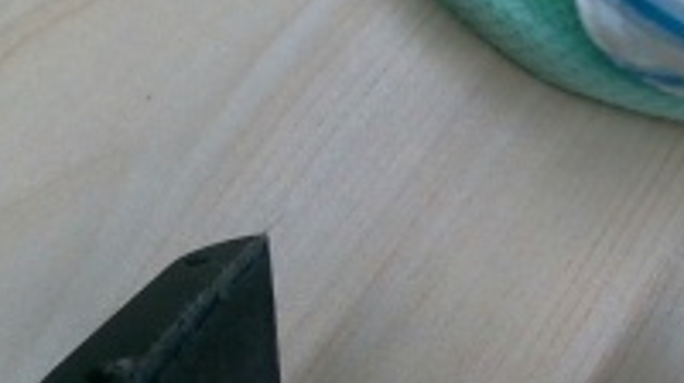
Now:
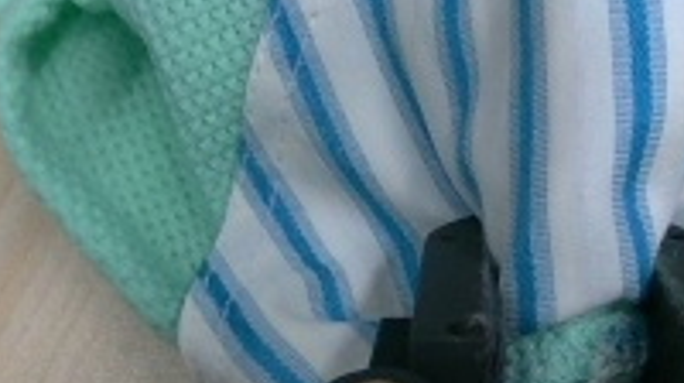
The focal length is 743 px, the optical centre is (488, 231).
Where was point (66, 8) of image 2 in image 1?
out of view
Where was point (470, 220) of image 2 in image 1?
out of view
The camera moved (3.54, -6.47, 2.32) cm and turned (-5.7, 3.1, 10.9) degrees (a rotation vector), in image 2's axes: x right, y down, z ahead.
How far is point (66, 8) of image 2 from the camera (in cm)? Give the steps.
Match in image 1: out of view, so can't triangulate
Depth by eye ≈ 9.8 cm
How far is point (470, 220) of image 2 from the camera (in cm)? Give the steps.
Match in image 1: out of view, so can't triangulate
Depth by eye ≈ 9.7 cm
